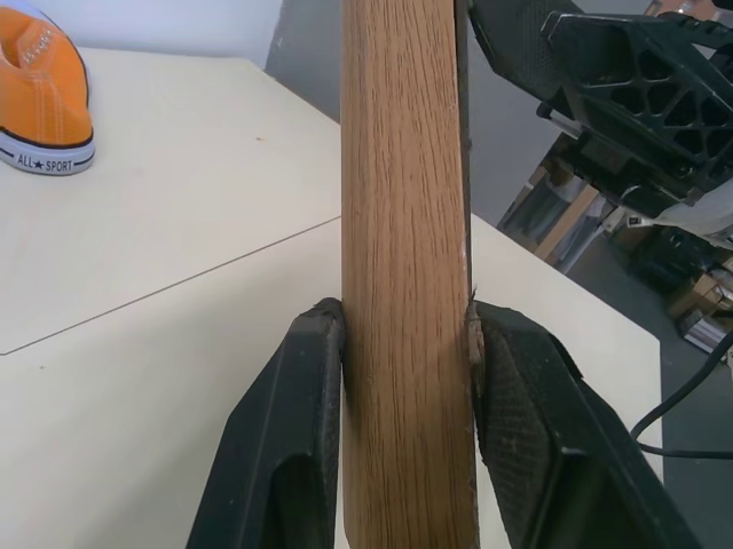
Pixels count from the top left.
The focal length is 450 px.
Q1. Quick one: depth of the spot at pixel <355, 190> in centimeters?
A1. Approximately 10.1 cm.

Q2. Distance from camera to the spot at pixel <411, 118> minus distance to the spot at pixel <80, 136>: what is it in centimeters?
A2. Approximately -24.5 cm.

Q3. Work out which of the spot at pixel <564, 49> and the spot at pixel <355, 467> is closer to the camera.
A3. The spot at pixel <355, 467>.

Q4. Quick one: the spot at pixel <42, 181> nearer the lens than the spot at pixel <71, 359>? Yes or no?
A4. No.

